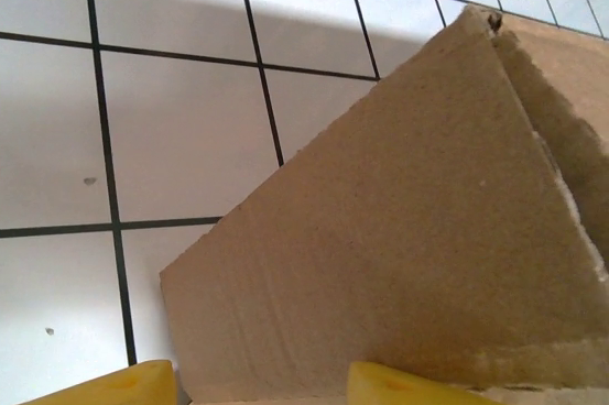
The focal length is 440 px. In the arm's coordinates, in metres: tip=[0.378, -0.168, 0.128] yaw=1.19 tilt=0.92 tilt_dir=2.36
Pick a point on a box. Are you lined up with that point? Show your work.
Box: pixel (428, 242)
Spot straight below the gripper: (139, 384)
Error right in the picture ~ 0.015 m
Error up in the picture ~ 0.023 m
Picture right, in the arm's axes = (cos(yaw), sin(yaw)) = (cos(1.19), sin(1.19)) = (0.372, 0.928)
Picture up, in the arm's axes = (-sin(yaw), cos(yaw)) = (-0.928, 0.372)
Move = error right * picture right + error up * picture up = 0.015 * (0.372, 0.928) + 0.023 * (-0.928, 0.372) = (-0.016, 0.022) m
New position = tip + move = (0.378, -0.168) + (-0.016, 0.022) = (0.362, -0.146) m
Distance to move = sqrt((-0.016)**2 + 0.022**2) = 0.027 m
Lined up (within 0.02 m)? 0.027 >= 0.02, so no
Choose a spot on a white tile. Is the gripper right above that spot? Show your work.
White tile: pixel (3, 139)
Spot straight below the gripper: (139, 384)
Error right in the picture ~ -0.071 m
Error up in the picture ~ 0.105 m
Picture right, in the arm's axes = (cos(yaw), sin(yaw)) = (cos(1.19), sin(1.19)) = (0.372, 0.928)
Picture up, in the arm's axes = (-sin(yaw), cos(yaw)) = (-0.928, 0.372)
Move = error right * picture right + error up * picture up = -0.071 * (0.372, 0.928) + 0.105 * (-0.928, 0.372) = (-0.124, -0.027) m
New position = tip + move = (0.378, -0.168) + (-0.124, -0.027) = (0.254, -0.195) m
Distance to move = sqrt((-0.124)**2 + (-0.027)**2) = 0.127 m
Lined up (within 0.02 m)? 0.127 >= 0.02, so no
